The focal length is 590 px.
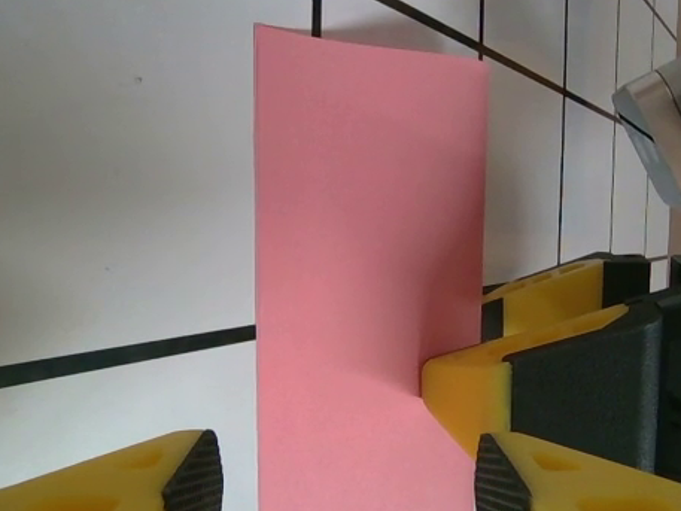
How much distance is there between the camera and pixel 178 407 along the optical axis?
135mm

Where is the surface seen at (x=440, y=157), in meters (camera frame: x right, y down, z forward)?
(0.033, -0.032, 0.193)

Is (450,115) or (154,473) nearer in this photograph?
(154,473)

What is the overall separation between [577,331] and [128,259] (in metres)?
0.111

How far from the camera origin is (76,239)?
11.4 cm

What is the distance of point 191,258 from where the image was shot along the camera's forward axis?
0.443 feet

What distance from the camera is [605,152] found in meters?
0.379

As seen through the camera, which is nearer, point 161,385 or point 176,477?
point 176,477

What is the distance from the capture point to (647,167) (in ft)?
0.612

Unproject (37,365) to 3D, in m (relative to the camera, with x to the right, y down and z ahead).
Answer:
(-0.056, 0.021, 0.110)

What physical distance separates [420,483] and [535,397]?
64 mm

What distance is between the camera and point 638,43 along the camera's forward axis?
0.433 meters

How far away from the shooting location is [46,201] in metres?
0.109

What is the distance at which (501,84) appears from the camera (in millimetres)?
254

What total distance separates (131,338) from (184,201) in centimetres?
3.2

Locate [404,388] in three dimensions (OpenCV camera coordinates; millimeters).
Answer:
(20, 42, 188)

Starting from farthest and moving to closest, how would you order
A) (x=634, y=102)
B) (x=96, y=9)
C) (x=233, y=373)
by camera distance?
(x=634, y=102) → (x=233, y=373) → (x=96, y=9)

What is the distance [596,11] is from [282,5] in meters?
0.275

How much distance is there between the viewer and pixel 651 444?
145 mm

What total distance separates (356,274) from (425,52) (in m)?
0.077

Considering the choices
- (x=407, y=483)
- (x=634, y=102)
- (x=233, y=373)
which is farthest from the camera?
(x=407, y=483)

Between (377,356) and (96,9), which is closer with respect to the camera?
(96,9)

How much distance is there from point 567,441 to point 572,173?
0.218 m
